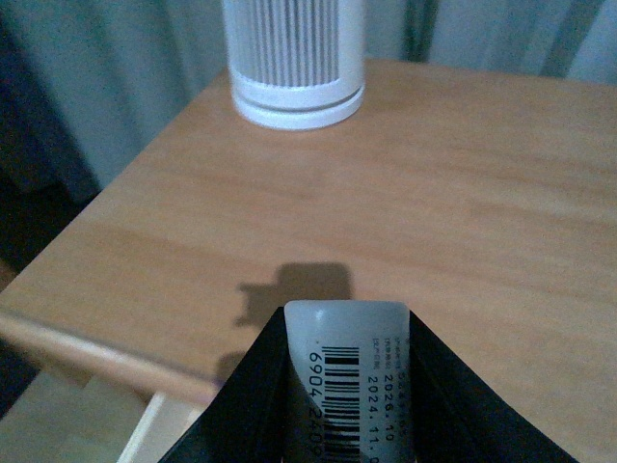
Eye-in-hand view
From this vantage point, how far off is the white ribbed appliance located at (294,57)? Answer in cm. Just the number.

28.7

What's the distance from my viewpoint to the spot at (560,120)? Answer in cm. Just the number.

33.3

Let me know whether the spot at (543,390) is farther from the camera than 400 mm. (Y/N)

N

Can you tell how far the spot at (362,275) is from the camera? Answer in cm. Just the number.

22.6

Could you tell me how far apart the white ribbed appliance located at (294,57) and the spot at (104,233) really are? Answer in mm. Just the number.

186

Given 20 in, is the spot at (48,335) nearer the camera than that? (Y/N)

Y

